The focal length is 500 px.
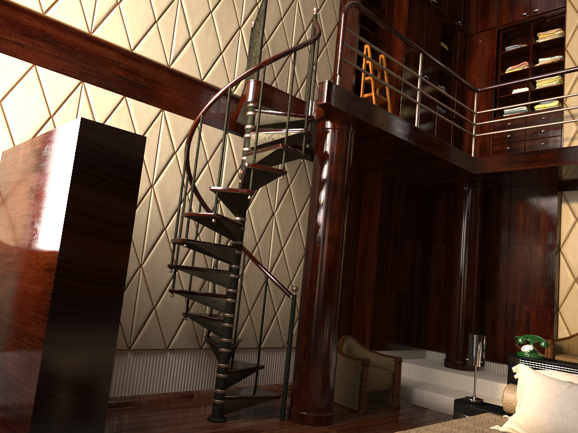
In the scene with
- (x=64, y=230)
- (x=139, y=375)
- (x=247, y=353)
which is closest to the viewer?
(x=64, y=230)

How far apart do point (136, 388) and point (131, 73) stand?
7.48 feet

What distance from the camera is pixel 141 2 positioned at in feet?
12.0

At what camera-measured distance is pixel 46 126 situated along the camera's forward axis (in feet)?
10.4

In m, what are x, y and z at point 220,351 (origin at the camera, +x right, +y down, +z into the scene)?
(-0.46, 0.91, 3.37)

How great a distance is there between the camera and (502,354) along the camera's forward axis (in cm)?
507

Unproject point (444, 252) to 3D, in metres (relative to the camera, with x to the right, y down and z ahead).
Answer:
(1.78, 0.41, 5.72)

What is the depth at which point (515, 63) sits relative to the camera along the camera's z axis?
5.98 metres

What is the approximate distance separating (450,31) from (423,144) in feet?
8.18

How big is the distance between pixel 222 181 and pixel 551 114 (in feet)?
11.8

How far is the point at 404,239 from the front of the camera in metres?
5.46

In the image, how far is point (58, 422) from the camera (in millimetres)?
2014

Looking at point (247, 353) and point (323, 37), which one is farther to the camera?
point (323, 37)

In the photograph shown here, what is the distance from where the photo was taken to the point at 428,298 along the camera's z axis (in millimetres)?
5764

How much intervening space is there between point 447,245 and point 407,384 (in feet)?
5.76

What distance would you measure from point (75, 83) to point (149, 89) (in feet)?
1.96

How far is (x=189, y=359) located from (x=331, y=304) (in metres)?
1.21

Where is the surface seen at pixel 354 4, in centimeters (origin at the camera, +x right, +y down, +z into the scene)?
(49, -158, 374)

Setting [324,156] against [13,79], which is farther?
[324,156]

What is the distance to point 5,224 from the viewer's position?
2667mm

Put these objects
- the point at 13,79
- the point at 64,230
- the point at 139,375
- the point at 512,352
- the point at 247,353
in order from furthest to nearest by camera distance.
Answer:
the point at 512,352 → the point at 247,353 → the point at 139,375 → the point at 13,79 → the point at 64,230

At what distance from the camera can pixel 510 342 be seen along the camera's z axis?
5.03 metres

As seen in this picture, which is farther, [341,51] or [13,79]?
[341,51]
